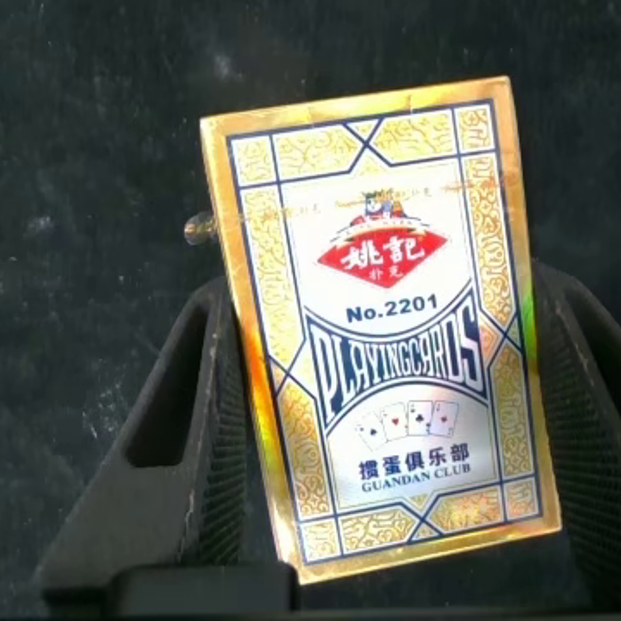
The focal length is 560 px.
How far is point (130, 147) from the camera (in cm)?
11.6
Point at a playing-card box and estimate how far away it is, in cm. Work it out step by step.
Pixel: (370, 195)
Opposite edges: (353, 97), (429, 556)
Apparent span = √((429 - 353)² + (556 - 97)²) = 465 px
Actual span ≈ 9.6 cm
Depth = focal length × actual span / apparent span = 560 × 9.6 / 465 = 11.6 cm
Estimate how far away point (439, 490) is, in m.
0.118
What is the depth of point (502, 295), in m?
0.115
